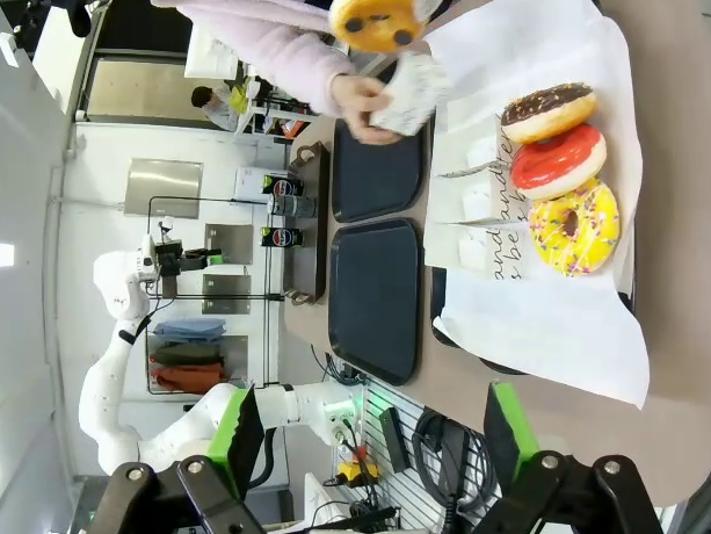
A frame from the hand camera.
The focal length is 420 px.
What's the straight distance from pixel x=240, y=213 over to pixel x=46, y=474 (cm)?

322.2

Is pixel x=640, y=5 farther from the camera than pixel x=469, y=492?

No

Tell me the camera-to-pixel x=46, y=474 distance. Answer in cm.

271.2

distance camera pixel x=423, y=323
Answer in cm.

60.5

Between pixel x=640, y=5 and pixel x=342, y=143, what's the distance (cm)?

69.6

